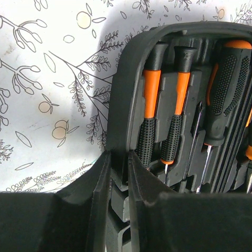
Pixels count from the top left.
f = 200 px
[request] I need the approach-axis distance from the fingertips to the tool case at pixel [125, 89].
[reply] Around 16 millimetres forward.
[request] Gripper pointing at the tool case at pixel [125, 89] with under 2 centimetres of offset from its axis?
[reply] Nope.
